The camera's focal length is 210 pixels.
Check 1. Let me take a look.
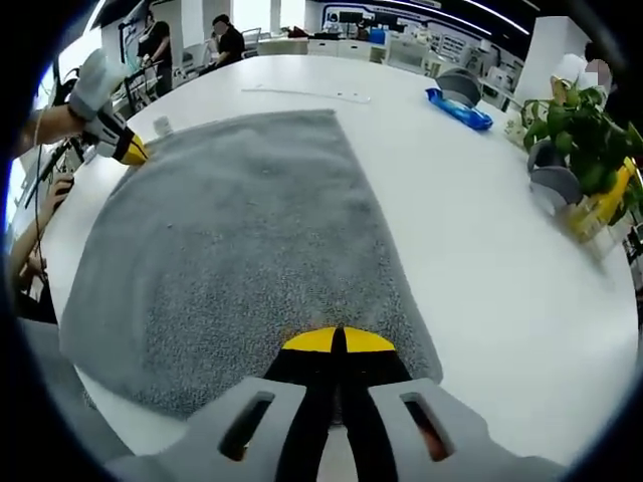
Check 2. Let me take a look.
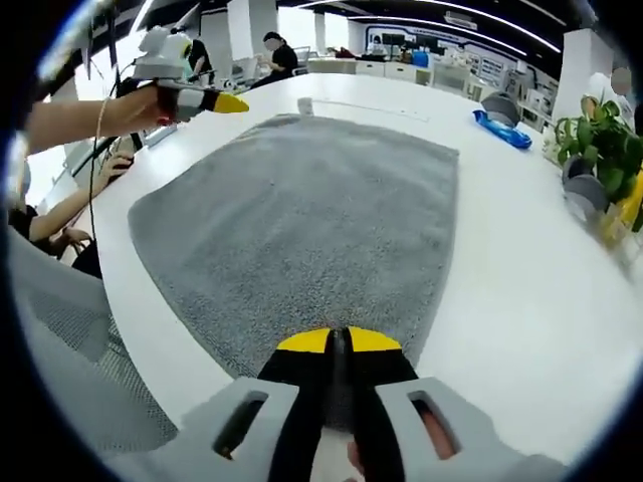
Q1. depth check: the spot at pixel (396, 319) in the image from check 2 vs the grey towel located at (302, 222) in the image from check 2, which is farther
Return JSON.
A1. {"result": "grey towel located at (302, 222) in the image from check 2"}

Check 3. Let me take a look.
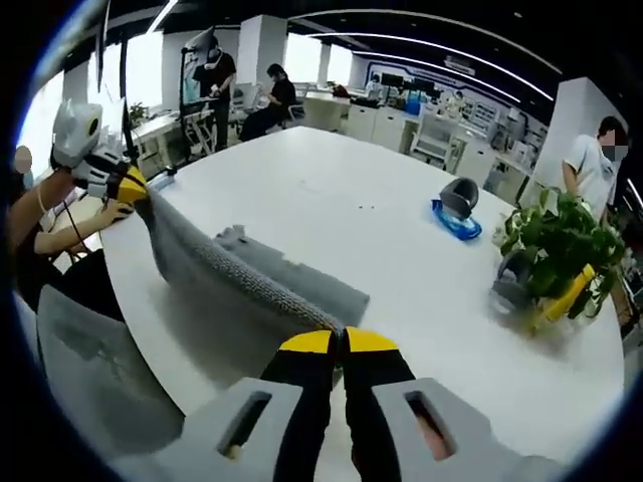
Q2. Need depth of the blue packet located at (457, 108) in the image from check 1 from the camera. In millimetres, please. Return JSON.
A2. {"result_mm": 349}

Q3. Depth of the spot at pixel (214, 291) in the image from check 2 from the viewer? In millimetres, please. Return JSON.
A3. {"result_mm": 139}

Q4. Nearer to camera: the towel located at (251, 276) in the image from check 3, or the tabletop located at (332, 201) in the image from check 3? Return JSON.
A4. {"result": "towel"}

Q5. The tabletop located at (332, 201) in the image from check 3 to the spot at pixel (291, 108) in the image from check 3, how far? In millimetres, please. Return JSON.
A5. {"result_mm": 2533}

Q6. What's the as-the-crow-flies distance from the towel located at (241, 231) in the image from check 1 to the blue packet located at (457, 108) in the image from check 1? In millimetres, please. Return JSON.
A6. {"result_mm": 483}

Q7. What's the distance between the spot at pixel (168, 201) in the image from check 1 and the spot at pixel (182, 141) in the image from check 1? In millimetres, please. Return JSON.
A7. {"result_mm": 139}

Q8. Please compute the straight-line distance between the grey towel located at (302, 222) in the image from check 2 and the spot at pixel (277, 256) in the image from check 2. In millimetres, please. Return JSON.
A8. {"result_mm": 39}

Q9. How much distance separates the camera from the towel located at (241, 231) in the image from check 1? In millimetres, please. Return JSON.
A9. {"result_mm": 151}

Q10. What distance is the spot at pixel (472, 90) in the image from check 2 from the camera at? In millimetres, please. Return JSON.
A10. {"result_mm": 1607}

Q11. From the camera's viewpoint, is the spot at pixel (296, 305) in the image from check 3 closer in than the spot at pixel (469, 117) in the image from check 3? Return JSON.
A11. {"result": true}

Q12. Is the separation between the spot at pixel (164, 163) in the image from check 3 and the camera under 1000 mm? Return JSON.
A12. {"result": false}

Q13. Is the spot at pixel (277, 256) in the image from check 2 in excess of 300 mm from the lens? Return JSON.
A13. {"result": false}

